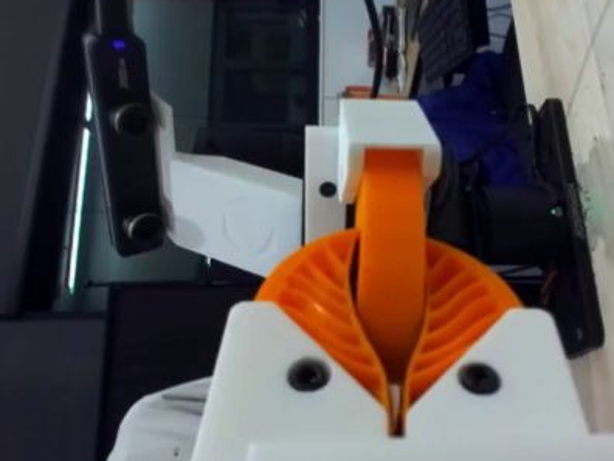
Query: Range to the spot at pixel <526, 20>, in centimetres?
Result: ~51.8 cm
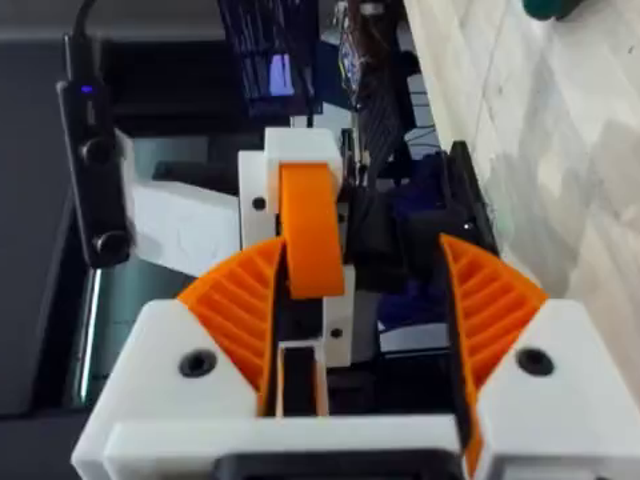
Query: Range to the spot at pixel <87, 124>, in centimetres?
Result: ~31.9 cm
